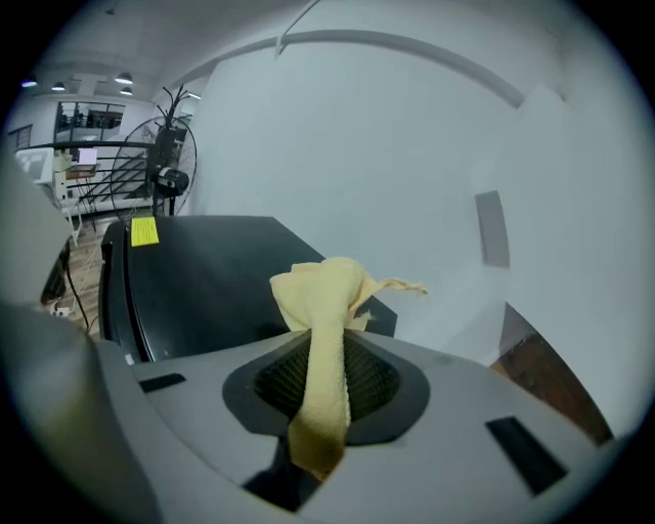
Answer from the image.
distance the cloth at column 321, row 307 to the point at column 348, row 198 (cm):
54.0
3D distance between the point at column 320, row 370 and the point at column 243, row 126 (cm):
115.5
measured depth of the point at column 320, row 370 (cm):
9.3
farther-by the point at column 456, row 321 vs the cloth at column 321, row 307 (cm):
34.2
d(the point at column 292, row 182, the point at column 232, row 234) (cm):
47.1
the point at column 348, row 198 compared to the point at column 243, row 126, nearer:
point at column 348, row 198
